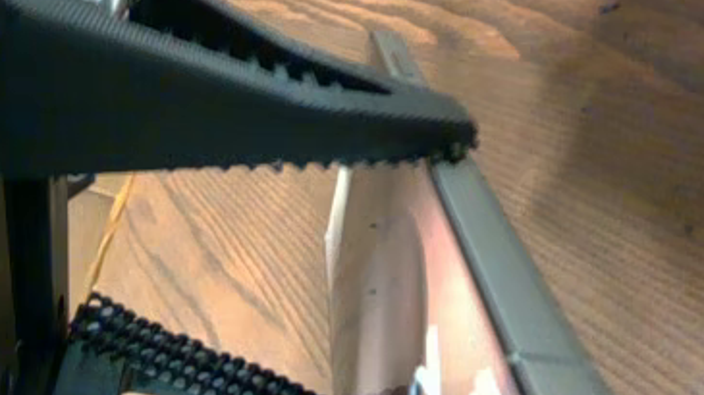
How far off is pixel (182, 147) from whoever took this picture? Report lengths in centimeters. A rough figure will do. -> Looks like 8 cm.
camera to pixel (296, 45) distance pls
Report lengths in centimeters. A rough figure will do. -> The camera is 11 cm from pixel (296, 45).
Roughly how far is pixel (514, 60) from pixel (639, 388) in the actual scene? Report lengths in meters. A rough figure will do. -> Approximately 0.15 m.
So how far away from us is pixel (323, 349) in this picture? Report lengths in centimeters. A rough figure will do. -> 33 cm.
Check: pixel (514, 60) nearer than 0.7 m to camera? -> Yes
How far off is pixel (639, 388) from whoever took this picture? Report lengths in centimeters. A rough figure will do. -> Roughly 20 cm from the viewpoint.
